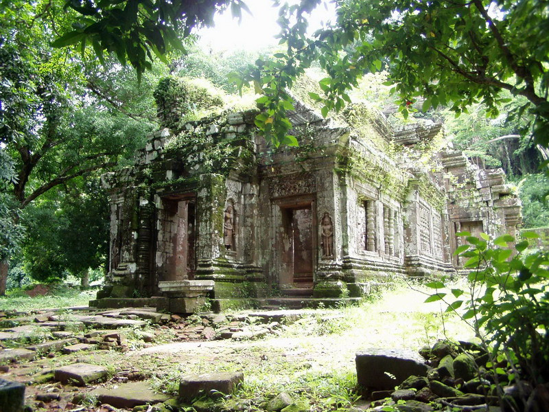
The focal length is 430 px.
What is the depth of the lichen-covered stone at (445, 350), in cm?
393.6
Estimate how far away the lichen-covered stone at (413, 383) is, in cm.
341.6
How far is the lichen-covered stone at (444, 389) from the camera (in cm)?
314.5
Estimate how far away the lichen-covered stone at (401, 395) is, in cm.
318.8
